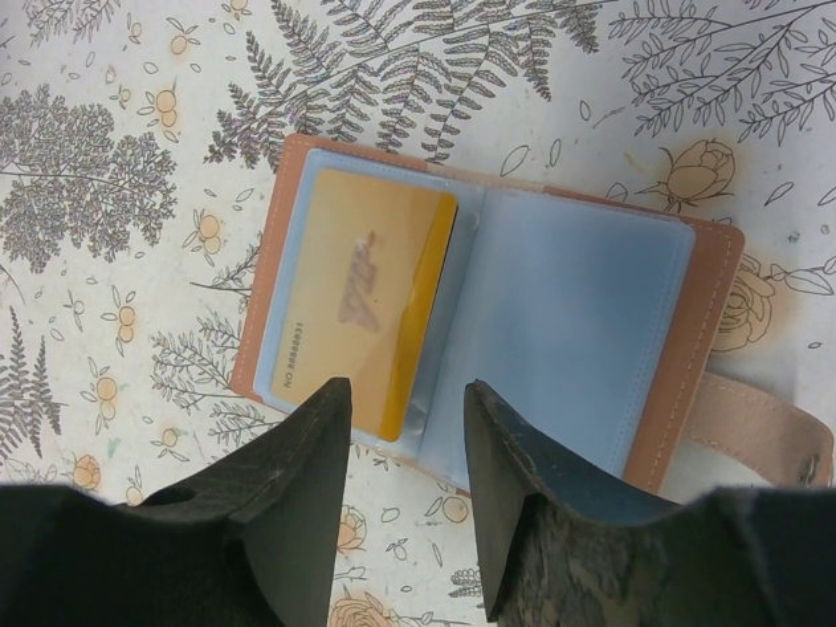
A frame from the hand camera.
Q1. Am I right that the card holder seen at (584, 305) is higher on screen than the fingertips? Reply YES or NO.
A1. YES.

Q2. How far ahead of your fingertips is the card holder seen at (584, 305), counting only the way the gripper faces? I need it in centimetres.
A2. Measured along the approach axis, the fingertips are short of the card holder seen at (584, 305) by 3.0 cm.

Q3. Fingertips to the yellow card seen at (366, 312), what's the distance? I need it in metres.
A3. The distance from the fingertips to the yellow card seen at (366, 312) is 0.055 m.

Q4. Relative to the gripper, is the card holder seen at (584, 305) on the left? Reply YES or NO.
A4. NO

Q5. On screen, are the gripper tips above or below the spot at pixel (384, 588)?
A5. The gripper tips appear above the spot at pixel (384, 588) in the image.

